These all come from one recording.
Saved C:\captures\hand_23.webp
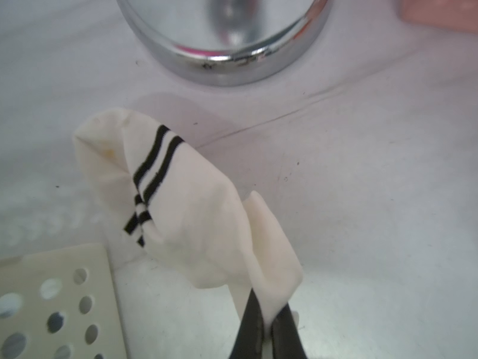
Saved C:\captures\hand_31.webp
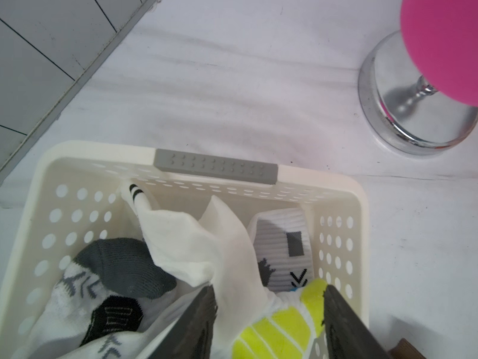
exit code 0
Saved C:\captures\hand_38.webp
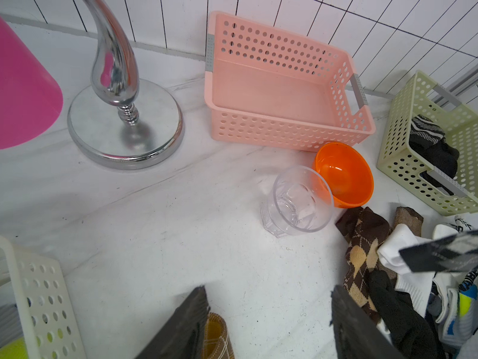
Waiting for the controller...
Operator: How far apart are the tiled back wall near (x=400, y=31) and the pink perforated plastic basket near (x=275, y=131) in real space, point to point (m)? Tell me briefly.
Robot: About 0.387m, straight-line.
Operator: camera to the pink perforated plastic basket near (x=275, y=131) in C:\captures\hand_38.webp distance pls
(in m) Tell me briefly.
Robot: About 0.324m.
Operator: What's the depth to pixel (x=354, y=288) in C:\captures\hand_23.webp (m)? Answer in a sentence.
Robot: Its depth is about 0.116m.
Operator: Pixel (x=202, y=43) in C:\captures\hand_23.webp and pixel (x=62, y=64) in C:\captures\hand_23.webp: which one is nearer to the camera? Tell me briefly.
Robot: Going with pixel (x=202, y=43) in C:\captures\hand_23.webp.
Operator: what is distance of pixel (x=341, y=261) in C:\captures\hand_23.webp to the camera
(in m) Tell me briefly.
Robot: Estimated at 0.118m.
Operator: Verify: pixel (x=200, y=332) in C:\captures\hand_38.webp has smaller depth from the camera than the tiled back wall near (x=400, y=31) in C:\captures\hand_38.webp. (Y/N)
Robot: Y
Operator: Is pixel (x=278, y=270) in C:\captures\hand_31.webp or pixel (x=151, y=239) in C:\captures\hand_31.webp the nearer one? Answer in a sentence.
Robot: Pixel (x=151, y=239) in C:\captures\hand_31.webp is nearer the lens.
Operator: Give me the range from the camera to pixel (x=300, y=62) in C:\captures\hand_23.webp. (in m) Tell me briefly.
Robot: Approximately 0.129m.
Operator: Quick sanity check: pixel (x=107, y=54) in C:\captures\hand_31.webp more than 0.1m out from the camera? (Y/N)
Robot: Y
